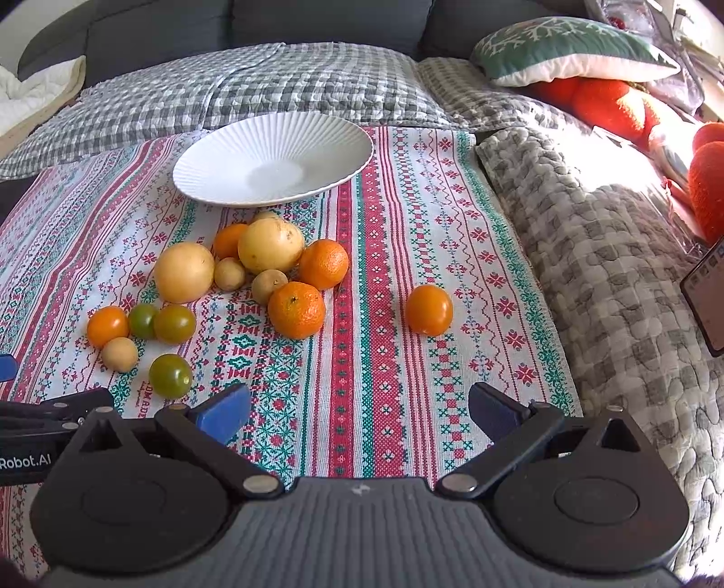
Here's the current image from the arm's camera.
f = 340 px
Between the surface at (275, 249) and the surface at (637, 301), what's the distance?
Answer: about 275 millimetres
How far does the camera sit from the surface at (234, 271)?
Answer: about 239 millimetres
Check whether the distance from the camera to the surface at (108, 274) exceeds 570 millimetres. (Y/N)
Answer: N
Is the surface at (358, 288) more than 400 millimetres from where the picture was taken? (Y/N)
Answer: N
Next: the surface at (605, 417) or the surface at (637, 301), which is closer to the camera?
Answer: the surface at (605, 417)
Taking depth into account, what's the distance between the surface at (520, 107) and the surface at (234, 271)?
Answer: about 435 millimetres
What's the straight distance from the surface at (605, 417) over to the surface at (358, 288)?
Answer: about 200 millimetres
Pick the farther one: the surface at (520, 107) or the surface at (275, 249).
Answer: the surface at (520, 107)
